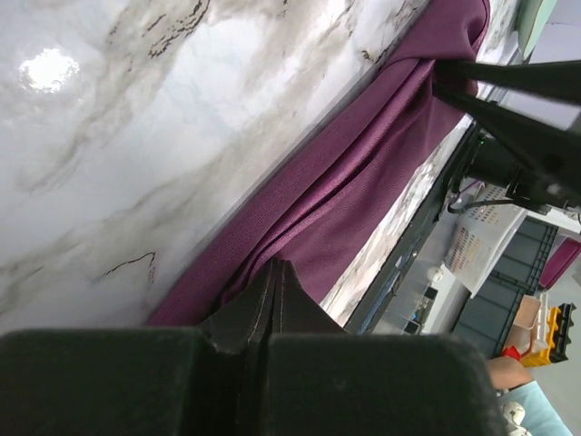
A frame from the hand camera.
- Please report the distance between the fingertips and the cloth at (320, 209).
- around 31 millimeters
